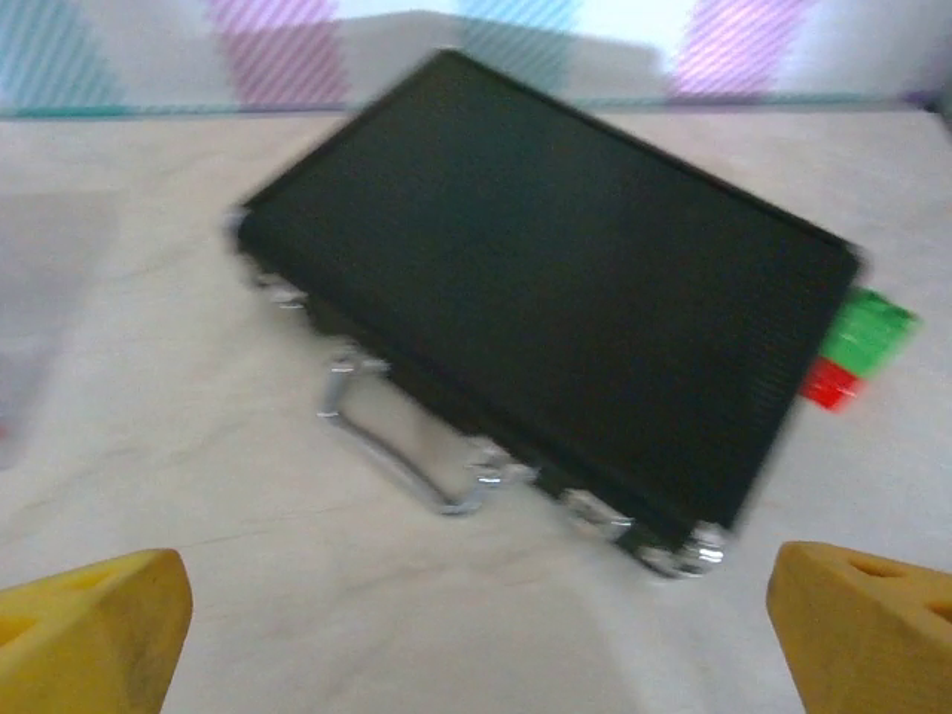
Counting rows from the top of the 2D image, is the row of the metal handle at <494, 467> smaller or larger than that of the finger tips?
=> smaller
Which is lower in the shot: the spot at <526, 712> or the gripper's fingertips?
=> the spot at <526, 712>
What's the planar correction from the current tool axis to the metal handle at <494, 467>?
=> right by 0.01 metres, down by 0.10 metres
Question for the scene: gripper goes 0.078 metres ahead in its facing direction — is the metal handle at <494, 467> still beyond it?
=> yes
